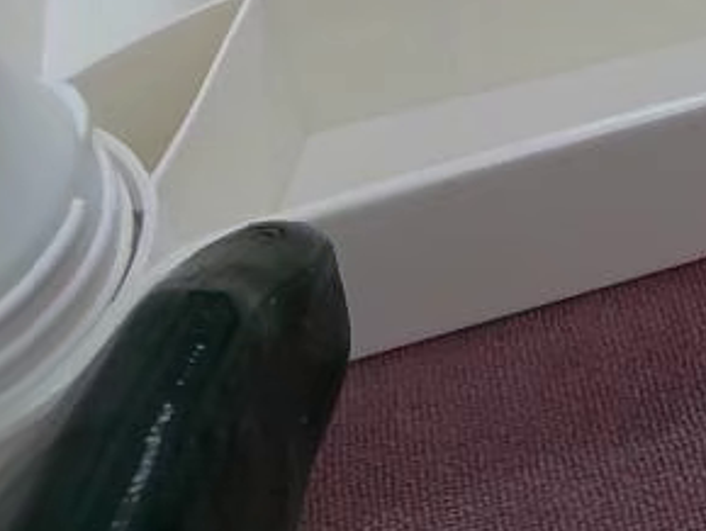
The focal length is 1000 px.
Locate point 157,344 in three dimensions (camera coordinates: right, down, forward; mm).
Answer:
(-13, 5, 73)

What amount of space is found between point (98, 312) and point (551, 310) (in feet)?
0.23

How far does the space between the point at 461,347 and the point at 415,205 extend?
30 millimetres

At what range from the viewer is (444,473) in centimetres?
14.1

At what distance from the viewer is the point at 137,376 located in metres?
0.07

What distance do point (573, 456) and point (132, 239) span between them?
0.218 ft

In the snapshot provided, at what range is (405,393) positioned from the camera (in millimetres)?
150

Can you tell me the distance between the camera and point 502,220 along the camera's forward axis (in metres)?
0.13

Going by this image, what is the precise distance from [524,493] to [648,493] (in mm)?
17

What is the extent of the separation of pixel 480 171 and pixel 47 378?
58mm

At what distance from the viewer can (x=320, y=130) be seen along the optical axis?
176 millimetres

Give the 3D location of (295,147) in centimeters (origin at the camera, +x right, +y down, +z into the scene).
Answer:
(-1.0, -2.0, 17.3)

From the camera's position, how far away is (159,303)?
3.11 inches

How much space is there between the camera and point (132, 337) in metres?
0.07

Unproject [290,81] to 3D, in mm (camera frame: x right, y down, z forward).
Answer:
(-10, -31, 170)

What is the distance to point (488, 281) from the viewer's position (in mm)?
144

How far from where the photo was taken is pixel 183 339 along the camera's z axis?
72 mm
